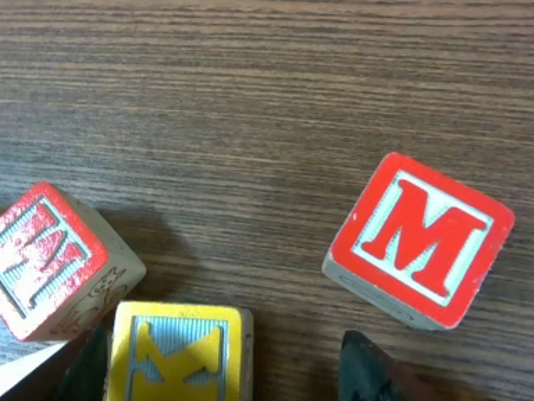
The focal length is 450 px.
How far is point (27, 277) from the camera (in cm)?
11.6
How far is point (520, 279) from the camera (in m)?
0.125
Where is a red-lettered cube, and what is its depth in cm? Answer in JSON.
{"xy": [423, 234], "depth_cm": 10.2}
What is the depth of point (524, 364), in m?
0.119
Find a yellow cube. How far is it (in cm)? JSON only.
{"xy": [178, 389], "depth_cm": 9.9}
